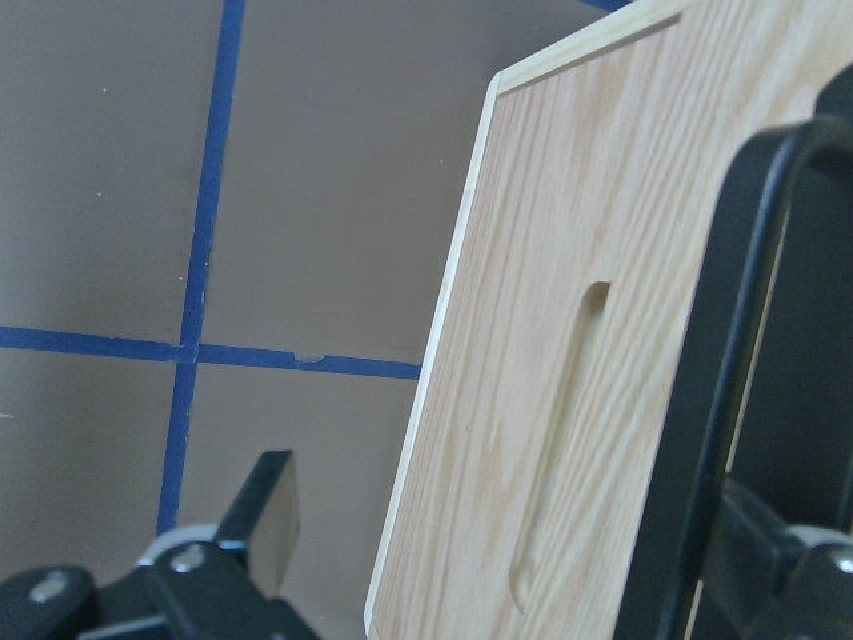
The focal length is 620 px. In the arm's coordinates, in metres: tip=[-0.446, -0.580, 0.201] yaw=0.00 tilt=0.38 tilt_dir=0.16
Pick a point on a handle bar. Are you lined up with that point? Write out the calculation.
Handle bar: pixel (711, 360)
Spot straight below the gripper: (333, 340)
Error right in the image ≈ 0.029 m
Error up in the image ≈ 0.035 m (measured parallel to the ground, though from here the point appears below the landing spot)
Image right, in the arm's axes = (cos(yaw), sin(yaw)) = (cos(0.00), sin(0.00)) = (1.000, 0.000)
Image up, in the arm's axes = (-sin(yaw), cos(yaw)) = (0.000, 1.000)
Move = error right × image right + error up × image up = 0.029 × (1.000, 0.000) + 0.035 × (0.000, 1.000) = (0.029, 0.035) m
New position = tip + move = (-0.446, -0.580) + (0.029, 0.035) = (-0.417, -0.545) m
Length of the move = √(0.029² + 0.035²) = 0.045 m
Lined up (within 0.02 m)? 0.045 ≥ 0.02, so no
